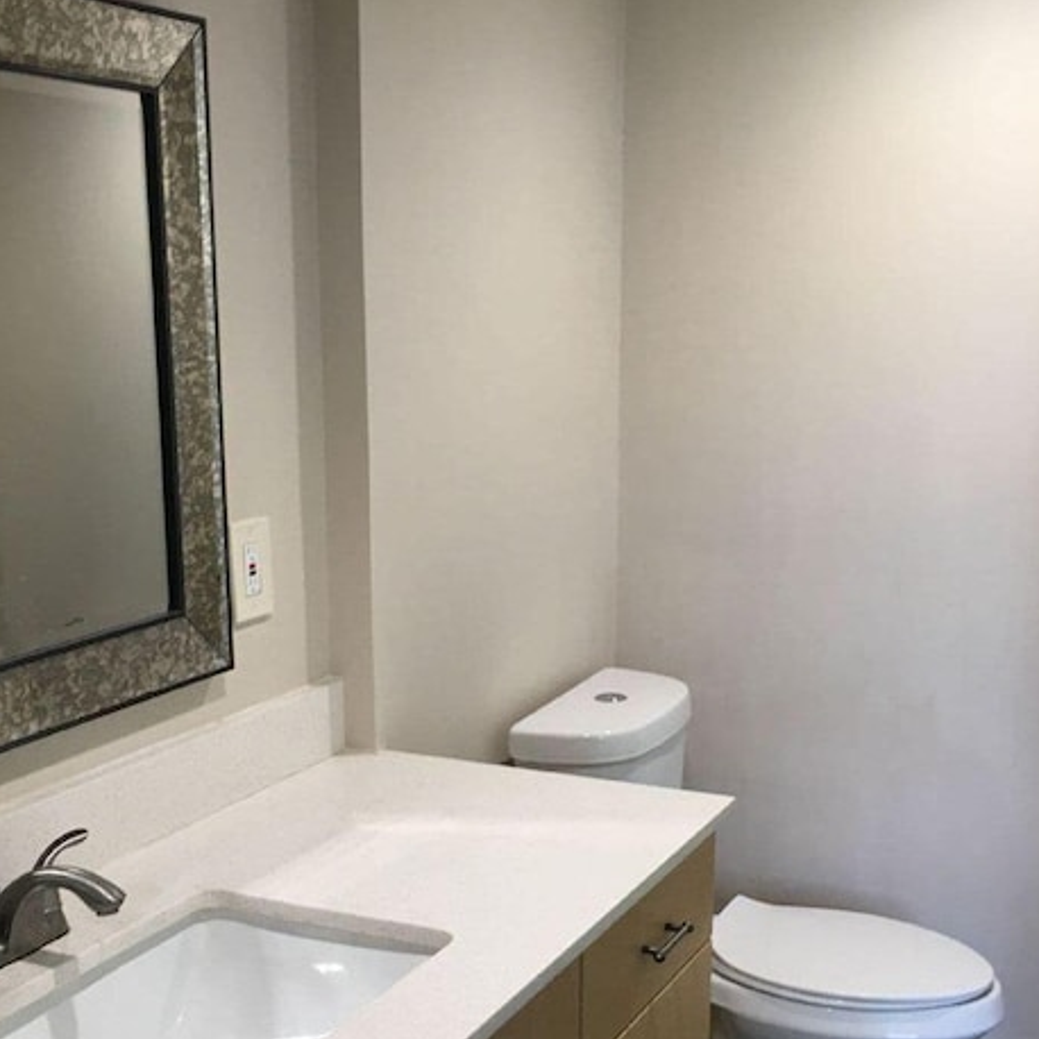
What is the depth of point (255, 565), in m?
2.090
